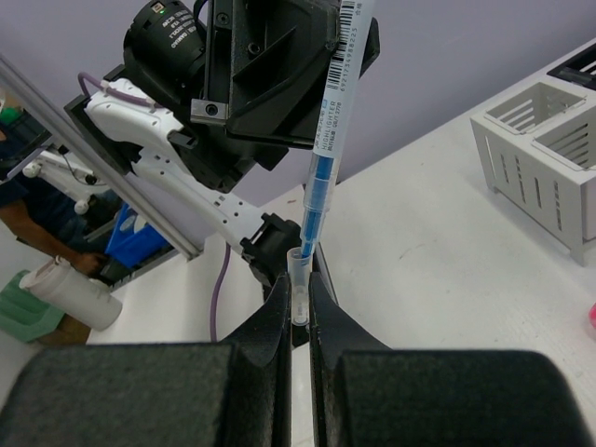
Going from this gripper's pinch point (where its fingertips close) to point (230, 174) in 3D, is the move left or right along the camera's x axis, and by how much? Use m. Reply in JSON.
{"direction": "left", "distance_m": 0.064}

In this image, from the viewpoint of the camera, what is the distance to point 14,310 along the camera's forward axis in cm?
205.4

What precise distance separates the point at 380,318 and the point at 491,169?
0.258 meters

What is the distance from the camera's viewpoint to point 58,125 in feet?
2.112

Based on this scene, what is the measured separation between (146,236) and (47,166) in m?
0.556

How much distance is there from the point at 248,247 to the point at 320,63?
397 mm

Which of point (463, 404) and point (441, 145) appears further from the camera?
point (441, 145)

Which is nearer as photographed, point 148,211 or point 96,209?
point 148,211

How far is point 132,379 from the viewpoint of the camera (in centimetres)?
3.2

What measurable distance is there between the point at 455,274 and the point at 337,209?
279 millimetres

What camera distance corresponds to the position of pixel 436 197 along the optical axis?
0.599 metres

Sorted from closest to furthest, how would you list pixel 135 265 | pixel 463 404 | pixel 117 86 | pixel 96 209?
1. pixel 463 404
2. pixel 117 86
3. pixel 135 265
4. pixel 96 209

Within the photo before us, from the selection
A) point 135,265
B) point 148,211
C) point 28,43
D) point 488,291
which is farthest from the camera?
point 135,265

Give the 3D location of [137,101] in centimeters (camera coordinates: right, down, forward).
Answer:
(-17.9, -13.6, 38.7)

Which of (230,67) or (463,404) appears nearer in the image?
(463,404)

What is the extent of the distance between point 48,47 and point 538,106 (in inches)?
29.37

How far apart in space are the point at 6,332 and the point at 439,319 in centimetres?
251.6

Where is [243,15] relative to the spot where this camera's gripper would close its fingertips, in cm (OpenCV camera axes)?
(-2.8, -11.8, 2.1)

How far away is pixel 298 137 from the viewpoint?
172mm

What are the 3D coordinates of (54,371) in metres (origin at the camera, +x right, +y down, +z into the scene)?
(-0.023, 0.013, 0.033)

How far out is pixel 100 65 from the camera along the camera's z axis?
616mm

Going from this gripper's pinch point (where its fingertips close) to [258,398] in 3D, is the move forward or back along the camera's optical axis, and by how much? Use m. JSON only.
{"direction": "back", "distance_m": 0.101}

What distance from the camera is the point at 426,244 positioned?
54.5 cm

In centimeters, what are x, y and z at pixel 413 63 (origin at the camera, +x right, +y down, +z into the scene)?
(20.5, -31.5, 69.4)

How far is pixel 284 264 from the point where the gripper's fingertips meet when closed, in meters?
0.364

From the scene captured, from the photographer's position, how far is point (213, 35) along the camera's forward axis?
0.586 feet

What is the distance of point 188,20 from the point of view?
246 millimetres
